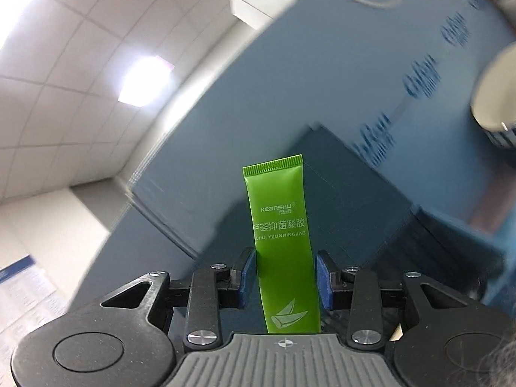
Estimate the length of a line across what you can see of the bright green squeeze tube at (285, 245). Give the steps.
True size ≈ 2.5 cm
Edges: (256, 249), (309, 243)
Size in pixels = sqrt((309 - 256)^2 + (249 - 243)^2) = 53 px
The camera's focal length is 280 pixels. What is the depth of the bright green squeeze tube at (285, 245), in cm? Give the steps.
Depth = focal length * true size / size in pixels = 280 * 2.5 / 53 = 13.2 cm
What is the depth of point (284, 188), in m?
0.14
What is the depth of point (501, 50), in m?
0.23
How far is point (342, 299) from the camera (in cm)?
9.3
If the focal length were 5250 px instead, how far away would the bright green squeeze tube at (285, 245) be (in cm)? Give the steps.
Depth = focal length * true size / size in pixels = 5250 * 2.5 / 53 = 247.6 cm
